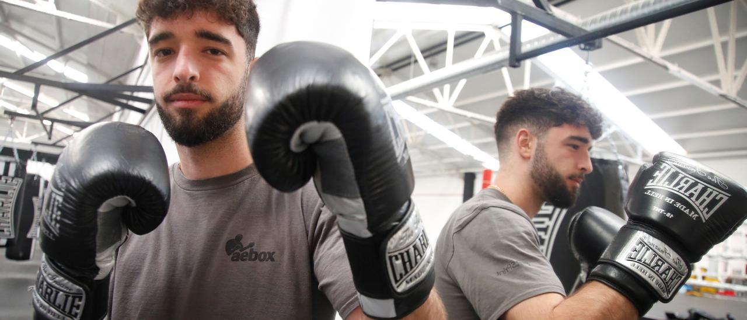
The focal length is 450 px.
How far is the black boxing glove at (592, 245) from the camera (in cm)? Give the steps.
Opposite edges: (622, 218), (572, 289)
True size: about 31.6 cm
Apparent size = sqrt((622 - 572)^2 + (289 - 218)^2) = 87 px
Depth = focal length * true size / apparent size = 450 * 31.6 / 87 = 163.4 cm
